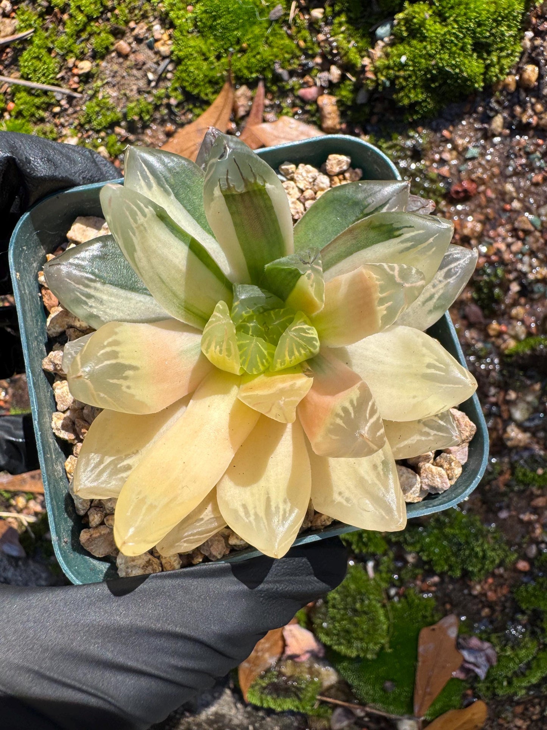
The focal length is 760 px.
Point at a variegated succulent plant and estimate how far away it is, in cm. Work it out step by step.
Location: (257, 351)
Opposite edges: (77, 398), (467, 278)
Span in the image = √((467 − 77)² + (398 − 278)²) = 408 px
Physical span ≈ 7.1 cm
Distance = focal length × physical span / span in the image = 760 × 7.1 / 408 = 13.2 cm
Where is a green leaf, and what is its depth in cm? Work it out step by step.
Location: (246, 209)
Opposite edges: (224, 134), (259, 282)
Span in the image = √((259 − 224)² + (282 − 134)²) = 152 px
Physical span ≈ 2.5 cm
Distance = focal length × physical span / span in the image = 760 × 2.5 / 152 = 12.5 cm
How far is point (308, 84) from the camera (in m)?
0.21
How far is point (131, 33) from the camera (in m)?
0.21
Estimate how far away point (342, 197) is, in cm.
13.9
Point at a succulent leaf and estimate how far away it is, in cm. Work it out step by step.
Location: (182, 465)
Opposite edges: (121, 551), (239, 379)
Span in the image = √((239 − 121)² + (551 − 379)²) = 209 px
Physical span ≈ 3.6 cm
Distance = focal length × physical span / span in the image = 760 × 3.6 / 209 = 13.1 cm
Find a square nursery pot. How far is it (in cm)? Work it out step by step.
Location: (35, 343)
Opposite edges: (28, 361), (454, 336)
Span in the image = √((454 − 28)² + (361 − 336)²) = 427 px
Physical span ≈ 8.9 cm
Distance = focal length × physical span / span in the image = 760 × 8.9 / 427 = 15.8 cm
